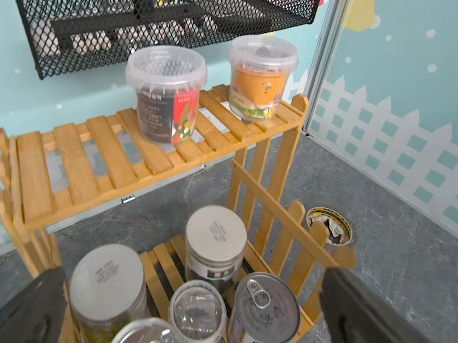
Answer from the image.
end effector lateral offset to the tall can @ 265,320 (centimeters; use signs: + is right): +8
camera depth of the tall can @ 265,320 (centimeters): 30
wrist cam up-down from the gripper's centerline to the tall can @ 265,320 (centimeters; count up as positive): -22
